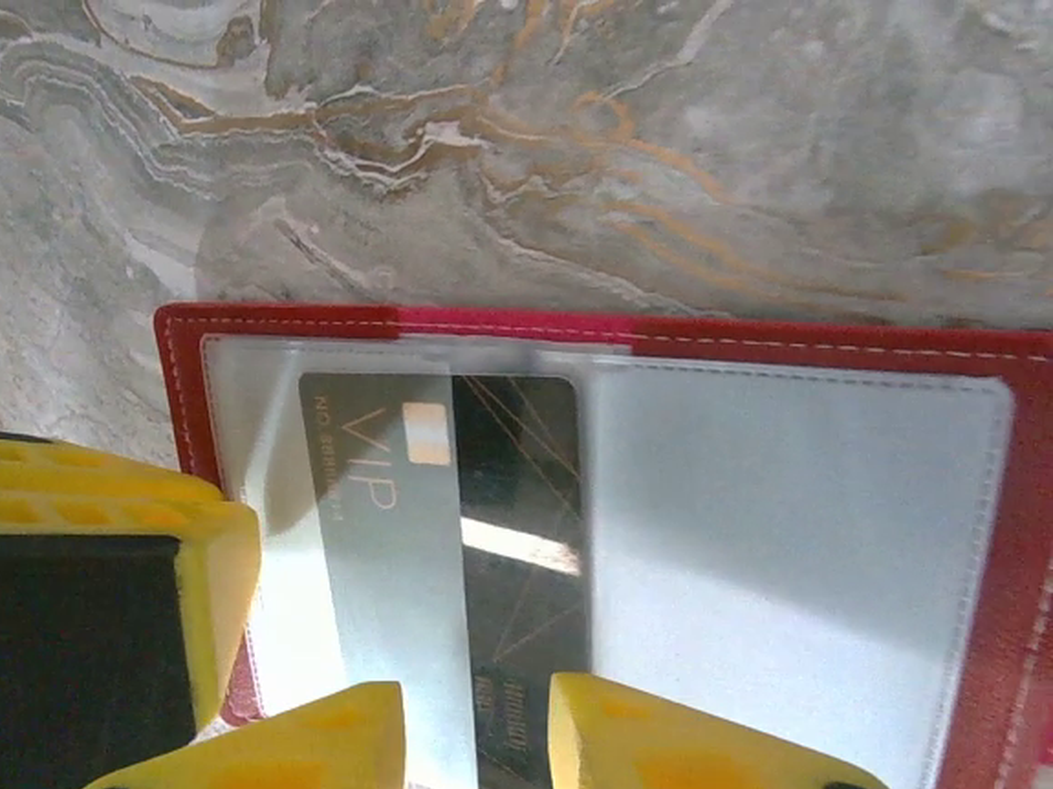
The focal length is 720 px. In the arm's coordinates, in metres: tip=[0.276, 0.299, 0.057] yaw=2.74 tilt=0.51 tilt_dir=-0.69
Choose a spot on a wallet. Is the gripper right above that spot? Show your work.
Wallet: pixel (770, 526)
Where the gripper would land: (572, 591)
Gap right in the picture: about 0.030 m
Gap up in the picture: about 0.017 m
Picture right, in the arm's axes = (cos(yaw), sin(yaw)) = (cos(2.74), sin(2.74)) = (-0.920, 0.391)
Picture up, in the arm's axes = (-sin(yaw), cos(yaw)) = (-0.391, -0.920)
Move = gap right * picture right + gap up * picture up = 0.030 * (-0.920, 0.391) + 0.017 * (-0.391, -0.920) = (-0.034, -0.004) m
New position = tip + move = (0.276, 0.299) + (-0.034, -0.004) = (0.242, 0.295) m
Length of the move = sqrt((-0.034)^2 + (-0.004)^2) = 0.034 m
Lined up (within 0.02 m)? 0.034 >= 0.02, so no
